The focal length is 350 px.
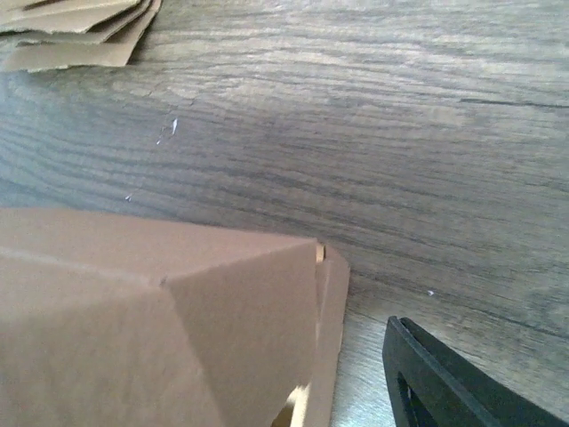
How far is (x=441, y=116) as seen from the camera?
184mm

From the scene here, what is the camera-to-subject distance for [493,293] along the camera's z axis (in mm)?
160

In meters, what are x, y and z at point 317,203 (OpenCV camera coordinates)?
(0.020, -0.006, 0.202)

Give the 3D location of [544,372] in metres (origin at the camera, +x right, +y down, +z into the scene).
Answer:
(0.112, 0.068, 0.147)

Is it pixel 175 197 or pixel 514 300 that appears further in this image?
pixel 175 197

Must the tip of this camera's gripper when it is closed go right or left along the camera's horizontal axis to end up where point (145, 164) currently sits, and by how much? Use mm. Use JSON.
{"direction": "left", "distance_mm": 105}

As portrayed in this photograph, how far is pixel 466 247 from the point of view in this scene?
0.168 m

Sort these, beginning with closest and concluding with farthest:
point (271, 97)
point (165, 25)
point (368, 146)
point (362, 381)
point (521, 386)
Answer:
1. point (521, 386)
2. point (362, 381)
3. point (368, 146)
4. point (271, 97)
5. point (165, 25)

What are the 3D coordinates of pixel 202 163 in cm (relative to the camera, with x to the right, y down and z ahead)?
(-5.5, -3.5, 23.9)

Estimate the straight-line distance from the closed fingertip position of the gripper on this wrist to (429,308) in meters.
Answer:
0.103

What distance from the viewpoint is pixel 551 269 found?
153 mm

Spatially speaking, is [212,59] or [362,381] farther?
[212,59]

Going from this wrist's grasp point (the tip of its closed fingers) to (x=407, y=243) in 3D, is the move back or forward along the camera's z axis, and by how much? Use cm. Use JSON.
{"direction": "forward", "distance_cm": 8.3}

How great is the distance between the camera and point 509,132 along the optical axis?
0.170 metres

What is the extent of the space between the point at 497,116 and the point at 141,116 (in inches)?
9.50

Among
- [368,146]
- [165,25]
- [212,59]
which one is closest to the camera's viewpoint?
[368,146]

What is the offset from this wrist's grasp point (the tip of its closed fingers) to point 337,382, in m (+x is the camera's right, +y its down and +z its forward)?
(0.027, 0.053, 0.083)

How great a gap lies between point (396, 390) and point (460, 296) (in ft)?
0.308

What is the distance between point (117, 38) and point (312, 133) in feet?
0.615

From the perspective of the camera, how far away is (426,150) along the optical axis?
18.4 cm

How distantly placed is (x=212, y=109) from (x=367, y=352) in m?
0.185

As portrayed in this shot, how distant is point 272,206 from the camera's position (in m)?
0.212

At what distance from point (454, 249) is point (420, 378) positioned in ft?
0.362

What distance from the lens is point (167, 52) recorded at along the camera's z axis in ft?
0.898

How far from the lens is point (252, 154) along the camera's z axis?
225 mm

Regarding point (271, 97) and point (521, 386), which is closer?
point (521, 386)

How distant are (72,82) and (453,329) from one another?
358mm
